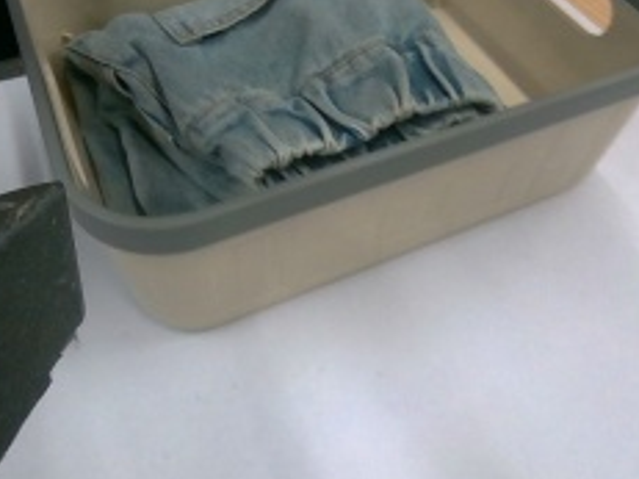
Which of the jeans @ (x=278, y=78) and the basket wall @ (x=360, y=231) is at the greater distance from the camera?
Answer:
The jeans is the farther one.
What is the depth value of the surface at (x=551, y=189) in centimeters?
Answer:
30.2 centimetres or so.
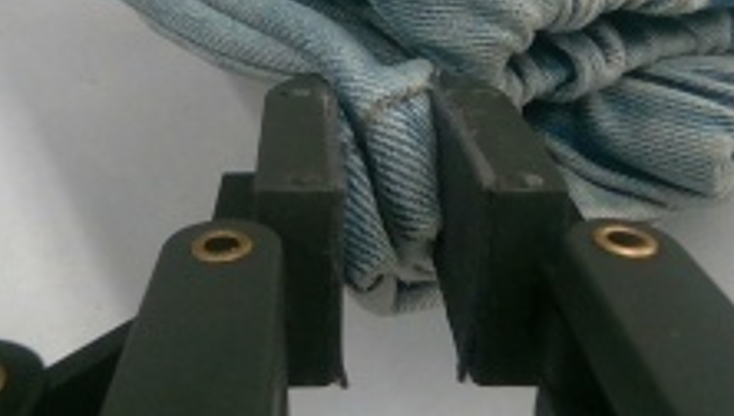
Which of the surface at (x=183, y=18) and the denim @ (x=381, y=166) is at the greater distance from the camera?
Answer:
The surface at (x=183, y=18) is the farther one.
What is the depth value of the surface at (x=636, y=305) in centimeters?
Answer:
6.7 centimetres or so.
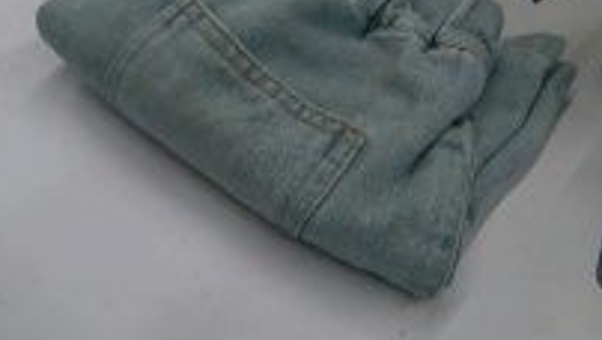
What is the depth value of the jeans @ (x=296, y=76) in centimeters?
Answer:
26.4 centimetres or so.
